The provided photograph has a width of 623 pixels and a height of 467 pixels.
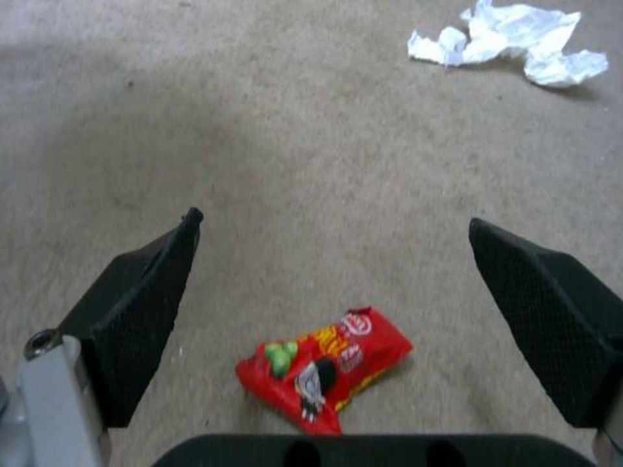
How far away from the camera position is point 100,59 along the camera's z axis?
0.312m

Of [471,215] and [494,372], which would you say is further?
[471,215]

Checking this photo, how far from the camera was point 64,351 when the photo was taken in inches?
2.51

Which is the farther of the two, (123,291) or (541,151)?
(541,151)

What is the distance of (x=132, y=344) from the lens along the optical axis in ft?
0.256

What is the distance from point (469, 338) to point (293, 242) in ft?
0.363

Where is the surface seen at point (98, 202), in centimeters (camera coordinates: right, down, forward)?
(-14.3, -1.6, 20.9)

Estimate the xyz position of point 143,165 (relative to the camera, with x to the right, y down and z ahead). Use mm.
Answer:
(-125, -38, 232)

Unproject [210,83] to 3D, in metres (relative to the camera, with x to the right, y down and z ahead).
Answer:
(-0.098, -0.109, 0.302)

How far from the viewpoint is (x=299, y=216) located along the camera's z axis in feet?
0.705

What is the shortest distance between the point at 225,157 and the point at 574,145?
30.7 cm

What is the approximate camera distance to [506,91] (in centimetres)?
33.0

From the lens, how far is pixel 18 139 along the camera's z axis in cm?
23.7

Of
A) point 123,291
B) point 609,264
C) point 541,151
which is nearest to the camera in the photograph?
point 123,291

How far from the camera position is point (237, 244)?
19.9cm

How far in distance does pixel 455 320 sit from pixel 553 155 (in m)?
0.181

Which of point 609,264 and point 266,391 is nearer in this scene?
point 266,391

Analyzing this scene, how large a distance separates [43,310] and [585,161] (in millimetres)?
400

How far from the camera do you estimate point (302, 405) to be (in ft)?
0.441

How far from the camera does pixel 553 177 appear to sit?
0.835 ft

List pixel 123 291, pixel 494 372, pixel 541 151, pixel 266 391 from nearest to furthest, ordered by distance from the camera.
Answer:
pixel 123 291 → pixel 266 391 → pixel 494 372 → pixel 541 151

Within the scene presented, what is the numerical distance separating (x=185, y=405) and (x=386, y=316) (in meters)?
0.109

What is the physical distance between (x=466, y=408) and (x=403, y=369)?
0.032 m
